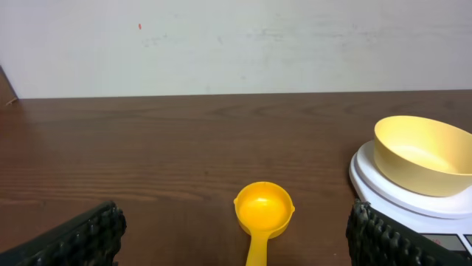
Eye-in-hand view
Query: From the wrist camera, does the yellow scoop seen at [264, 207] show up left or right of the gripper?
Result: Confirmed: right.
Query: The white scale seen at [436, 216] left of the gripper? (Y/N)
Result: N
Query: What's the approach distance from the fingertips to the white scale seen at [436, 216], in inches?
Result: Looks like 4.9 inches.
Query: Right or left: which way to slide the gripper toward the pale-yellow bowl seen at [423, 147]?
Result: Right, I think.
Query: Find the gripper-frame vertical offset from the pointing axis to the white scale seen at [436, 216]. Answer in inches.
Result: You'd move 4.9 inches down.
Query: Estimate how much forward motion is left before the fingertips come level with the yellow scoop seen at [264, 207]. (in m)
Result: About 0.150 metres, forward only.
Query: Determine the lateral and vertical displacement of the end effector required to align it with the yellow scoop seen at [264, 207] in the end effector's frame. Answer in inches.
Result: It's 1.3 inches right and 5.4 inches down.
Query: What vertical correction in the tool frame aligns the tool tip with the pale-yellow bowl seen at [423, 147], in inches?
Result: Move the gripper 3.5 inches down.
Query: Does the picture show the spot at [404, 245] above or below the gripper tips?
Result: In the picture, the spot at [404, 245] is below the gripper tips.
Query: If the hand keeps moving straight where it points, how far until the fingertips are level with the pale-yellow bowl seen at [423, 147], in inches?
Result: 8.4 inches.
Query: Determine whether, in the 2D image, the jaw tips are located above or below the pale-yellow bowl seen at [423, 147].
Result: The jaw tips appear below the pale-yellow bowl seen at [423, 147] in the 2D image.
